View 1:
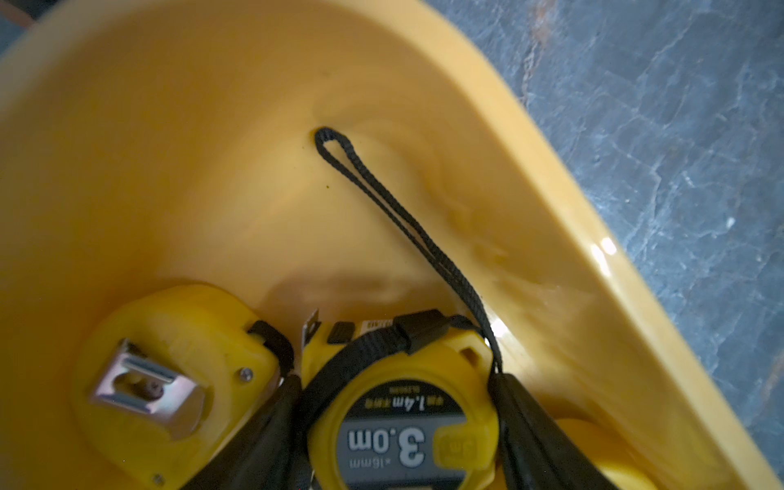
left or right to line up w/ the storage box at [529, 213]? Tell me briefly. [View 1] right
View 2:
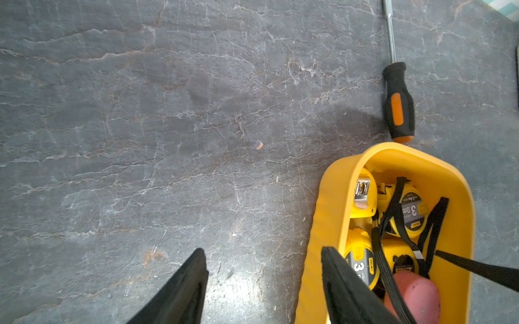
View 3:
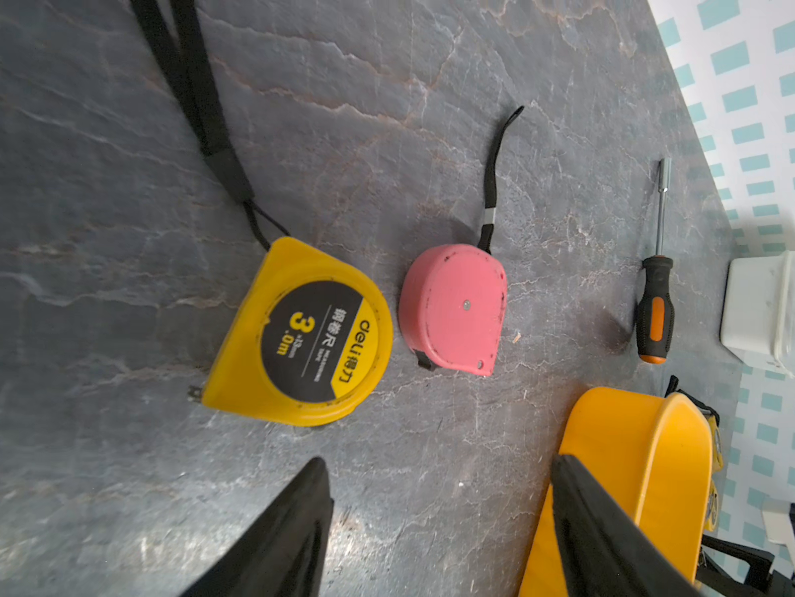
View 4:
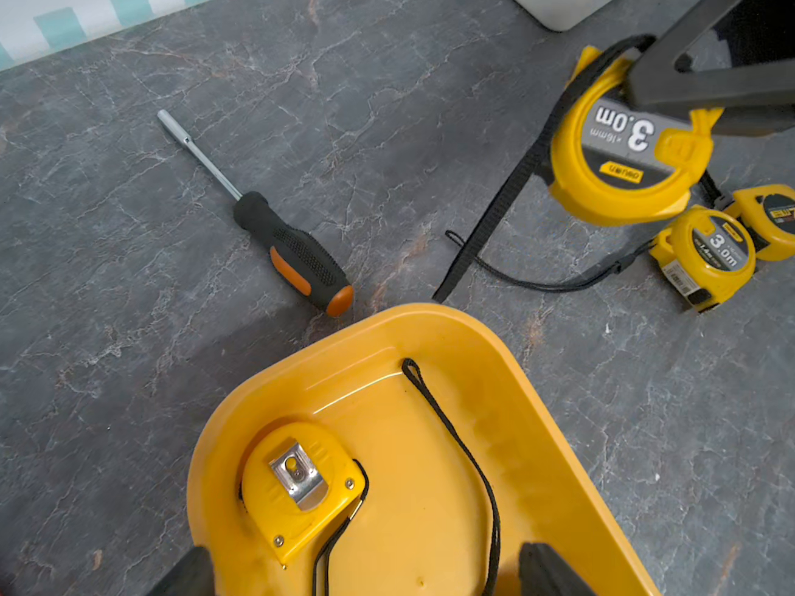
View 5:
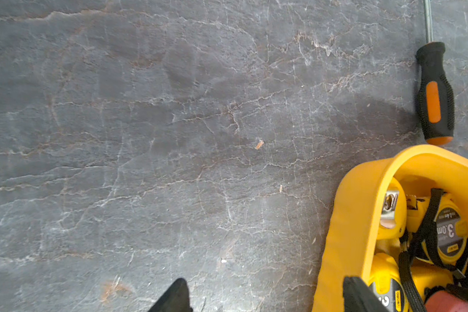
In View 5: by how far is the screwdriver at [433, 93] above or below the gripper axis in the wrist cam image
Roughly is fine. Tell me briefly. Approximately 37 millimeters up.
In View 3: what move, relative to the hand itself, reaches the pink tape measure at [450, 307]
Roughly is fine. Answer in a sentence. That's 7 millimeters to the right, 9 millimeters up and 75 millimeters forward.
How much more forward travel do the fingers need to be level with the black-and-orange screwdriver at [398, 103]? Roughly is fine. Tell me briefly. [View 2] Roughly 165 millimeters ahead of the tips.
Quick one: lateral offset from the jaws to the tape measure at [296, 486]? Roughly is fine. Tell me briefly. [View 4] Maybe 34 millimeters to the left.
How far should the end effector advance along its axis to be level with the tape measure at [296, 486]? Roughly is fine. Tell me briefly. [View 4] Around 92 millimeters forward.
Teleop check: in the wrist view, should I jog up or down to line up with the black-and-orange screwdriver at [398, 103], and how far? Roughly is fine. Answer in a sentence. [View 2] Nudge it 42 millimeters up.
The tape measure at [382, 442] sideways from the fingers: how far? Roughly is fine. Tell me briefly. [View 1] Maybe 4 millimeters to the left.
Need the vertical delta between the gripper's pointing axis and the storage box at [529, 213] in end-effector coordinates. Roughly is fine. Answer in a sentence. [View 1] It's 68 millimeters up.
